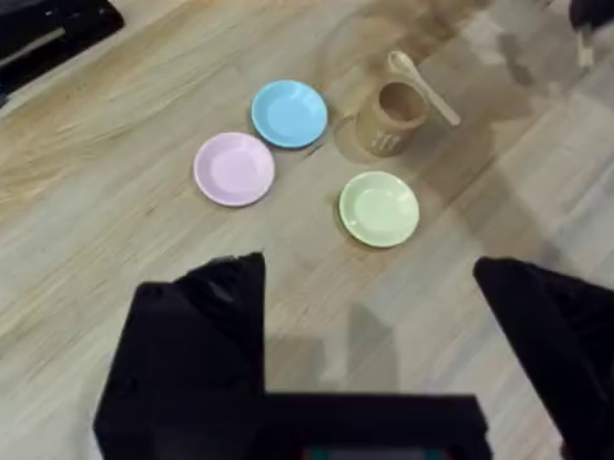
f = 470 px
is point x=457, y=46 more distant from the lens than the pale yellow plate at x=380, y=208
Yes.
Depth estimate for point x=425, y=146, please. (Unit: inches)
20.2 inches.
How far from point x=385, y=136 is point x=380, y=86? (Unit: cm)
4.7 centimeters.
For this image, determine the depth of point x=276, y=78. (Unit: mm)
507 millimeters.
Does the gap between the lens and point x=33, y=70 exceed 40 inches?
No.
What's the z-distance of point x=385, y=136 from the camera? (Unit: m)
0.462 meters.
